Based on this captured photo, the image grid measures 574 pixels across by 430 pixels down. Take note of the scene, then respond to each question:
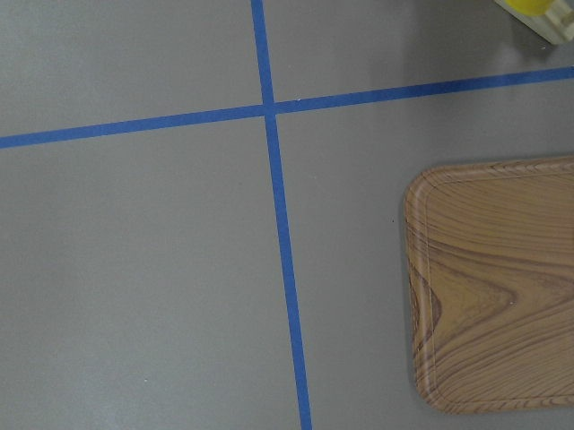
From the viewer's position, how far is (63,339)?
15.16 inches

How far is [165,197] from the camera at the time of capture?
1.225ft

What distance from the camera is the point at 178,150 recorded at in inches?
14.58

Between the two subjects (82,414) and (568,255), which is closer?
(568,255)

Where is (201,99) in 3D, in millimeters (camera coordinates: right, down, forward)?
(-75, -103, 367)

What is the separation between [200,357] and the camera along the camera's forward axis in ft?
1.251

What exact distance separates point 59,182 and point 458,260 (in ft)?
1.179

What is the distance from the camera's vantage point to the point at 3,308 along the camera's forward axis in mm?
385

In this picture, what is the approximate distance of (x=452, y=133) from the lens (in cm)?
36.2

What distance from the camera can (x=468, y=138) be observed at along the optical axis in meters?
0.362

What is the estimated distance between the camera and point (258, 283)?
0.376 m

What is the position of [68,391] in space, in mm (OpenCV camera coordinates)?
(-204, 164, 387)

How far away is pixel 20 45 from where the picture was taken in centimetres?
36.9

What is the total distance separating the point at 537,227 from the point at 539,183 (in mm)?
37

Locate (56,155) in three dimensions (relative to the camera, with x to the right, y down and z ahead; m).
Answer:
(-0.208, -0.055, 0.374)

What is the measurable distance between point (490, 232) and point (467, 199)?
34 millimetres

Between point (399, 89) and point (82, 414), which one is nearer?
point (399, 89)

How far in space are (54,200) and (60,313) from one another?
0.104 meters

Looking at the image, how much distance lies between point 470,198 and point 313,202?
0.133 m

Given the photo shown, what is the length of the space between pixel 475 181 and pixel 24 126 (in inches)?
15.73
